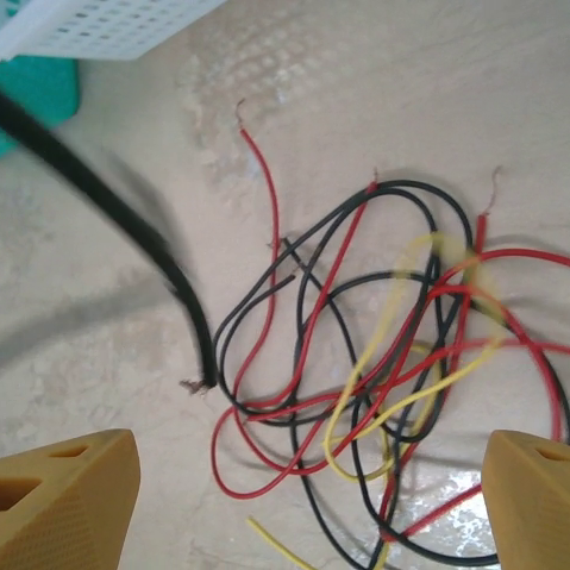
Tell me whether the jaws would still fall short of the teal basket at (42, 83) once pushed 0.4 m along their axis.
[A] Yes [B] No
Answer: [B] No
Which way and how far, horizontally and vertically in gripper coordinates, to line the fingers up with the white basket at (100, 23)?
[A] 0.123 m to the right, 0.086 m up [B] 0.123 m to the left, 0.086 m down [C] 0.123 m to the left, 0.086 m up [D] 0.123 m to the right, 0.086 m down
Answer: [C] 0.123 m to the left, 0.086 m up
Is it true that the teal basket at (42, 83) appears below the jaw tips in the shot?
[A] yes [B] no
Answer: [B] no
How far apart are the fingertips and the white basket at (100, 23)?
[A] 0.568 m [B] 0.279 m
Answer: [B] 0.279 m
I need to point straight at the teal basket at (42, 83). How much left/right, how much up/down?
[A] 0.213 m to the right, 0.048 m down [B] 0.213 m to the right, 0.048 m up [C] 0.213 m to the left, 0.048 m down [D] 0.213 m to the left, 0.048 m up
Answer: [D] 0.213 m to the left, 0.048 m up
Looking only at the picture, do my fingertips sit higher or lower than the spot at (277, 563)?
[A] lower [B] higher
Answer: [B] higher
